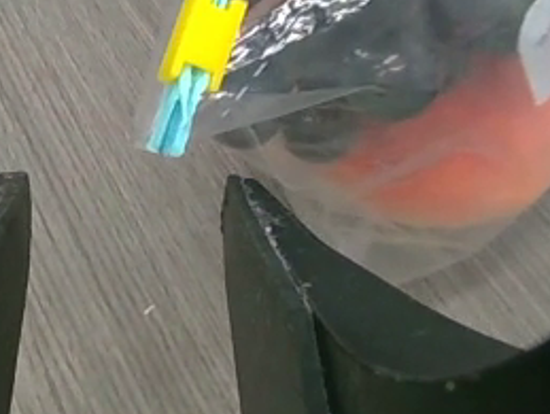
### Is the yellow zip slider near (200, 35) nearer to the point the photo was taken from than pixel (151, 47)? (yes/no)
Yes.

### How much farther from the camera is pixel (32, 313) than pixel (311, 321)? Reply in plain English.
162mm, approximately.

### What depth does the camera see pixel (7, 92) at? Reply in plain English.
Looks like 290mm.

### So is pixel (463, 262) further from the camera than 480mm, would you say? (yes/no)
No.

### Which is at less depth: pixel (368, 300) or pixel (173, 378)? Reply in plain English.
It's pixel (368, 300).

